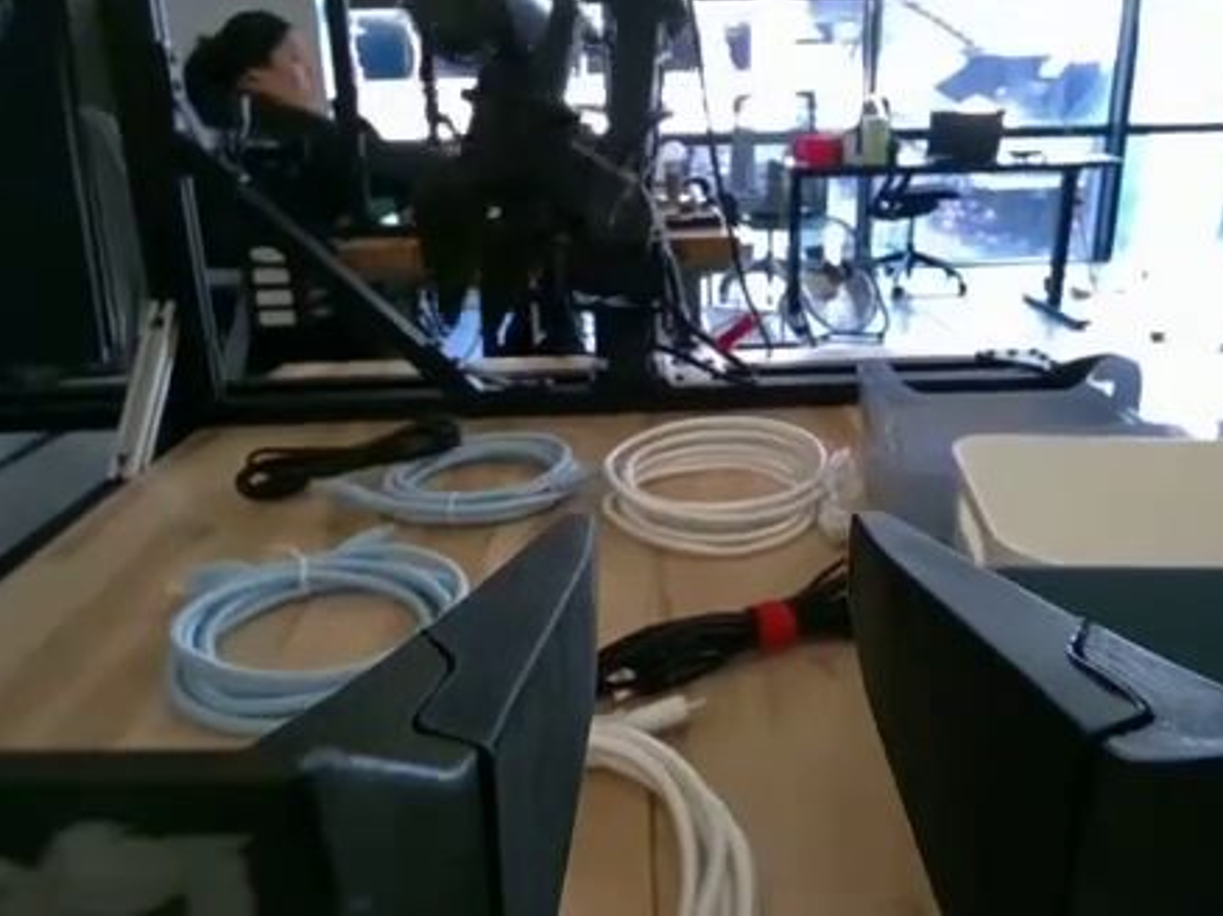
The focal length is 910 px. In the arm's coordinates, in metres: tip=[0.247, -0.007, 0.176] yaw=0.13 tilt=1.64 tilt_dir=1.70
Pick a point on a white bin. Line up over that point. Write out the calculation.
White bin: at (1073, 501)
Going straight down, the gripper lands: below the picture
Gap right in the picture ≈ 0.191 m
Gap up in the picture ≈ 0.328 m
Picture right, in the arm's axes = (cos(yaw), sin(yaw)) = (cos(0.13), sin(0.13)) = (0.992, 0.130)
Picture up, in the arm's axes = (-sin(yaw), cos(yaw)) = (-0.130, 0.992)
Move = gap right × picture right + gap up × picture up = 0.191 × (0.992, 0.130) + 0.328 × (-0.130, 0.992) = (0.147, 0.350) m
Target = tip + move = (0.247, -0.007) + (0.147, 0.350) = (0.394, 0.343) m
Length of the move = √(0.147² + 0.350²) = 0.380 m
Lined up before the move (within 0.02 m)? 0.380 ≥ 0.02, so no
